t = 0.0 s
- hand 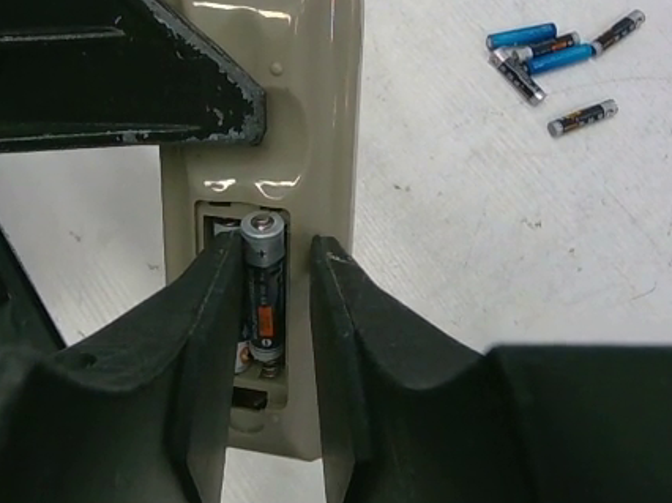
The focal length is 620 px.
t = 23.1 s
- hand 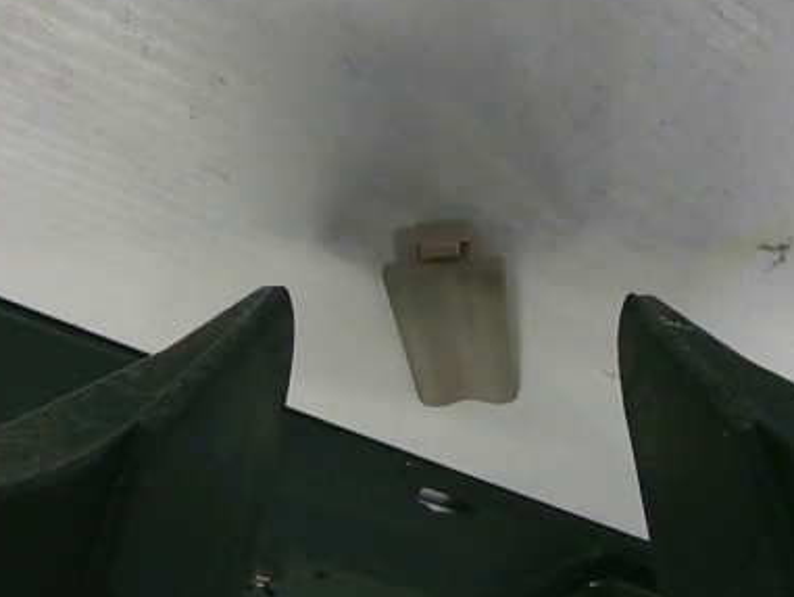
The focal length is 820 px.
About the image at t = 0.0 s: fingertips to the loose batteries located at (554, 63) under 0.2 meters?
no

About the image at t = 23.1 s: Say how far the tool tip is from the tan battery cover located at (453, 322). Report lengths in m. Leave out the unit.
0.024

